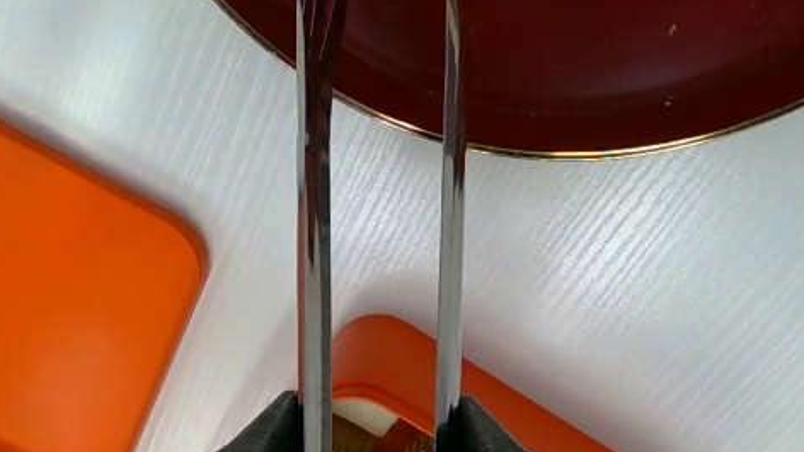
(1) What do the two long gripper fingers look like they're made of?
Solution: Shiny metal
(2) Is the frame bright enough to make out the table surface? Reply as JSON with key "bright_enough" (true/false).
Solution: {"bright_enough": true}
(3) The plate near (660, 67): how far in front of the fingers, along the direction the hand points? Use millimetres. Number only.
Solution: 125
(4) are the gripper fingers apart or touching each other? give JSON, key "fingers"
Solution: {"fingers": "apart"}
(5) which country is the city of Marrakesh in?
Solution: Morocco
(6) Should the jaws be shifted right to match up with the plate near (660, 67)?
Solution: yes
